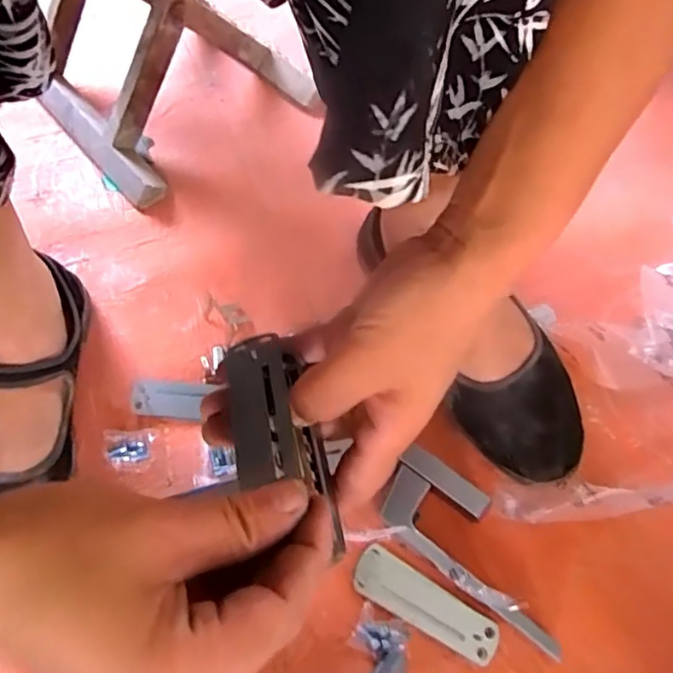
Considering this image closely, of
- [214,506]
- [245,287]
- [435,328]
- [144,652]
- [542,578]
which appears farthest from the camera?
[245,287]

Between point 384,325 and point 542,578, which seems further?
point 542,578

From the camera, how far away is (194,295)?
1.702 ft

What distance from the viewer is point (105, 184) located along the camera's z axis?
0.590 meters

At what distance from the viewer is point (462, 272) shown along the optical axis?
24.6 centimetres

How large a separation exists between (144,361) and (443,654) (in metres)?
0.306

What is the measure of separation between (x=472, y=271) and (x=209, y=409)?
154 millimetres

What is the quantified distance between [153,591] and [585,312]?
456 mm

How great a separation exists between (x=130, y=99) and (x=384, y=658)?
20.50 inches

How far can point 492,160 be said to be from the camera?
258 millimetres

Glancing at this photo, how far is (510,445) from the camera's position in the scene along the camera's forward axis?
0.419 metres

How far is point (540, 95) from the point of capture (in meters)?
0.249

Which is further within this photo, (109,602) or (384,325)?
(384,325)

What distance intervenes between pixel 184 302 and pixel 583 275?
356 mm

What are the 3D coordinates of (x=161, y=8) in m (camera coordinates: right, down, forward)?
(-0.160, -0.300, 0.519)

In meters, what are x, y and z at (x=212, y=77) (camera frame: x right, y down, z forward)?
(-0.144, -0.303, 0.668)

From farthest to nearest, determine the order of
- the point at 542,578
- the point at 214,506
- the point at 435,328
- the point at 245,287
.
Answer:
the point at 245,287 → the point at 542,578 → the point at 435,328 → the point at 214,506

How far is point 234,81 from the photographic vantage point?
2.159 ft

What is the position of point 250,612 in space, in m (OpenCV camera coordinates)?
(-0.027, 0.086, 0.189)

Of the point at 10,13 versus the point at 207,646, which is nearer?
the point at 207,646

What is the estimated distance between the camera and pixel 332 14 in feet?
0.753

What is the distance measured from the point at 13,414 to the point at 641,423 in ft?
1.518

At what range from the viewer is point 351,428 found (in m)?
0.285
